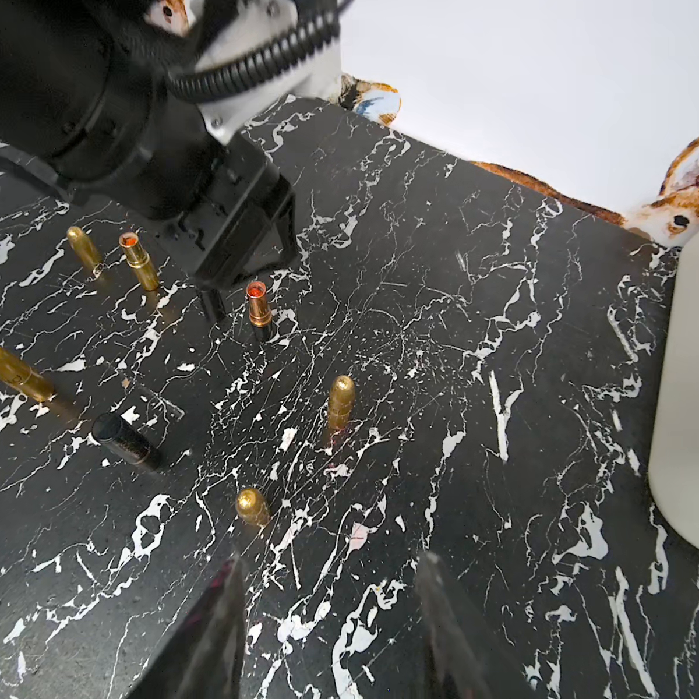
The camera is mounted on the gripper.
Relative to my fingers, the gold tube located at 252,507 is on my left.
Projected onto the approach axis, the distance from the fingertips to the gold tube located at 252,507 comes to 0.115 metres.
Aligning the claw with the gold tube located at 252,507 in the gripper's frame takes 0.053 metres left and 0.101 metres down.
